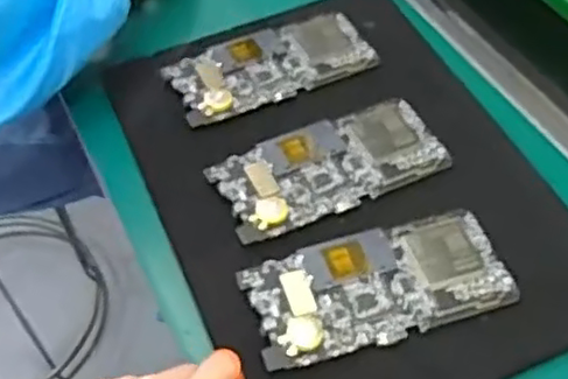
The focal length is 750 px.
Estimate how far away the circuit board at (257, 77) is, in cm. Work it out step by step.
Endpoints: (179, 96), (363, 37)
True size ≈ 15.0 cm
Size in the image = √((363 − 179)² + (96 − 37)²) = 193 px
Depth = focal length × true size / size in the image = 750 × 15.0 / 193 = 58.3 cm
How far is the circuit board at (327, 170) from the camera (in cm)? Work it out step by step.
Endpoints: (229, 203), (430, 131)
True size ≈ 14.8 cm
Size in the image = √((430 − 229)² + (203 − 131)²) = 214 px
Depth = focal length × true size / size in the image = 750 × 14.8 / 214 = 51.9 cm
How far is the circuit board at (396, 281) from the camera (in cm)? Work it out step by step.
Endpoints: (260, 352), (509, 272)
True size ≈ 15.9 cm
Size in the image = √((509 − 260)² + (352 − 272)²) = 262 px
Depth = focal length × true size / size in the image = 750 × 15.9 / 262 = 45.5 cm
